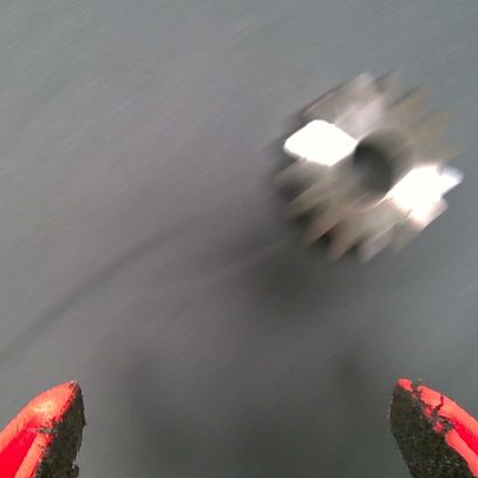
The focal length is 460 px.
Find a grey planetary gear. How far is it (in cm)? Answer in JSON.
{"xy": [368, 177], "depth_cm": 11.4}
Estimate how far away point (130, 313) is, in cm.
13.9
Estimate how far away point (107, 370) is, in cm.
14.3
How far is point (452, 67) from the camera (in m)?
0.126
